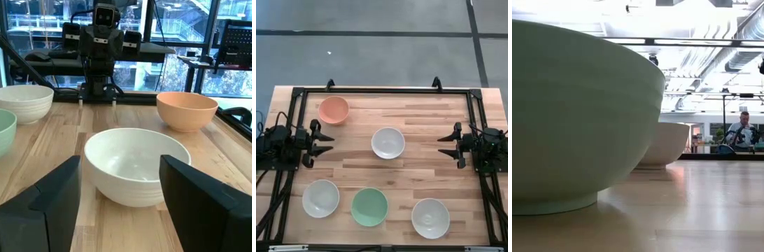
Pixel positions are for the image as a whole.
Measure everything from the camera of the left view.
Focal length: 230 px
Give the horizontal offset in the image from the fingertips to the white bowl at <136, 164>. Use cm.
right by 4.9 cm
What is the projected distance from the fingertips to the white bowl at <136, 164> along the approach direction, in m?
roughly 0.243 m
